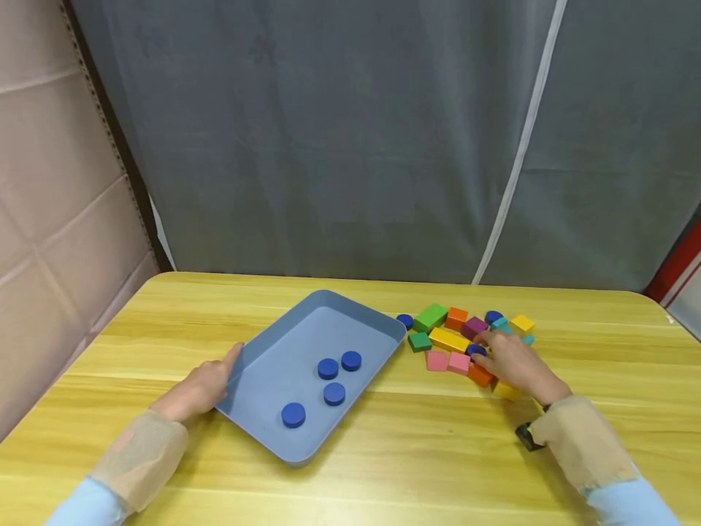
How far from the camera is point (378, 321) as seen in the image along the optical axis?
56.5 cm

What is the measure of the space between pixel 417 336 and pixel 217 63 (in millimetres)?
532

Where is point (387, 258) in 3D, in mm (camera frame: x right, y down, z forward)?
(72, -9, 652)

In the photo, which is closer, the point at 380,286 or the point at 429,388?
the point at 429,388

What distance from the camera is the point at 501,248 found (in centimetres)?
62.0

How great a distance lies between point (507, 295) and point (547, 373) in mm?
275

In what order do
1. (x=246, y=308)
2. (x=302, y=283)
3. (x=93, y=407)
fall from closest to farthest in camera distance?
(x=93, y=407)
(x=246, y=308)
(x=302, y=283)

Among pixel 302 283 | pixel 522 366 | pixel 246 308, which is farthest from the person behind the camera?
pixel 302 283

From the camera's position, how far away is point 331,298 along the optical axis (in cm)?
59.2

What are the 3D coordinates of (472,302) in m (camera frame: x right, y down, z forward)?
(0.224, 0.081, 0.623)

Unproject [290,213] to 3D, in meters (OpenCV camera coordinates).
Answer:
(-0.108, -0.098, 0.608)

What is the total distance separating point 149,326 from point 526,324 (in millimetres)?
628

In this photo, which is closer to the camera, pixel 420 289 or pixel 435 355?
pixel 435 355

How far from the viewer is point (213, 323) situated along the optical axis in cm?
58.6

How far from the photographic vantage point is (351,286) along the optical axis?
0.667m

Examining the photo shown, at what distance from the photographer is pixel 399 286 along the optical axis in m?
0.668

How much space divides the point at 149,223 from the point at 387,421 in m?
0.702

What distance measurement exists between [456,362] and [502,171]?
1.104 feet

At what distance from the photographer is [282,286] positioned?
2.211 feet

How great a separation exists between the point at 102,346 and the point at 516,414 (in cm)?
62.6

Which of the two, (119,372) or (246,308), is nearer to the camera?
(119,372)

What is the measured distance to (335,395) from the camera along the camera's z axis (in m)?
0.460

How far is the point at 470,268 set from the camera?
2.152ft
